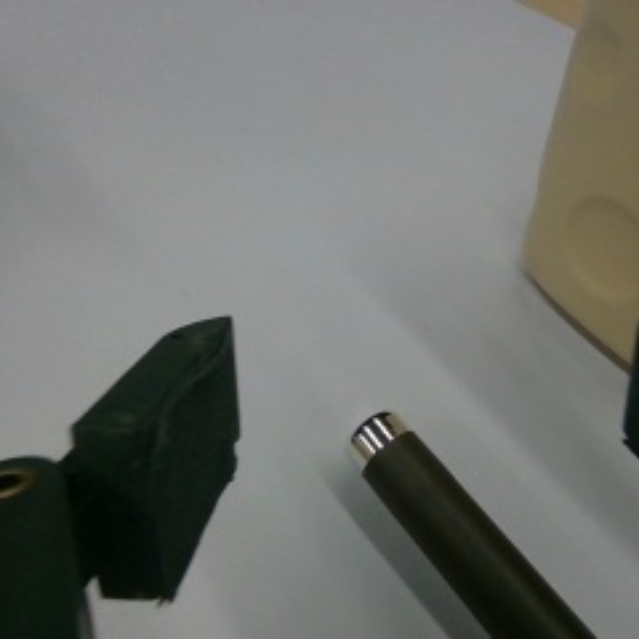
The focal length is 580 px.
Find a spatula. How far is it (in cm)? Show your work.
Pixel: (459, 523)
Opposite edges: (434, 569), (490, 519)
Apparent size = √((490 - 434)² + (569 - 519)²) = 75 px
True size ≈ 1.8 cm
Distance from the camera = focal length × true size / apparent size = 580 × 1.8 / 75 = 13.9 cm
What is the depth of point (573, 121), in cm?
16.4
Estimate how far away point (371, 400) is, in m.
0.187
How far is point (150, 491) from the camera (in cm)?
6.5
